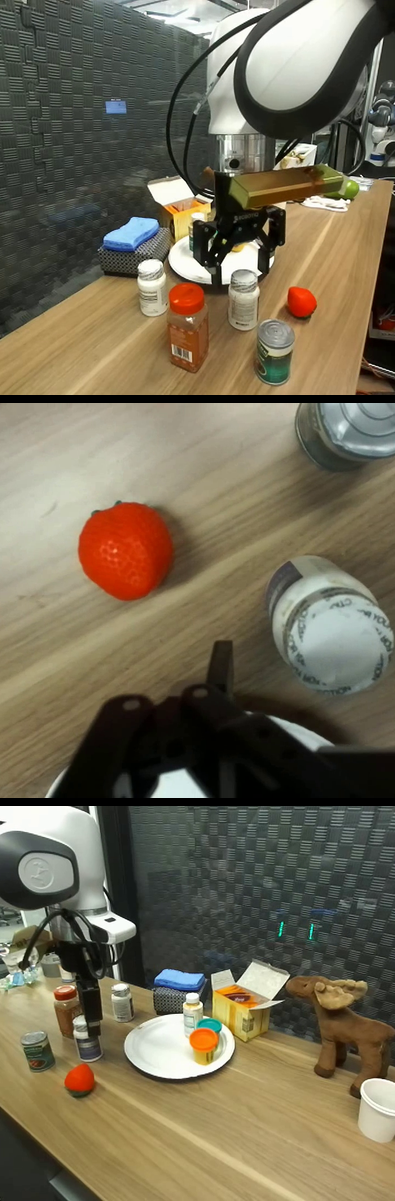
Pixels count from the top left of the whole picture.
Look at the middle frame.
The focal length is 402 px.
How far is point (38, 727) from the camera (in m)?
0.24
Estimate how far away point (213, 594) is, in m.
0.23
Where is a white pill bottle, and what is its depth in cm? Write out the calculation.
Location: (338, 647)
Edges: (284, 662), (369, 589)
Size in the image = sqrt((369 - 284)^2 + (662 - 589)^2) = 112 px
Real size: about 4.4 cm
Distance from the camera = focal length * real size / size in the image = 402 * 4.4 / 112 = 15.8 cm
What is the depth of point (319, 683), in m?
0.15
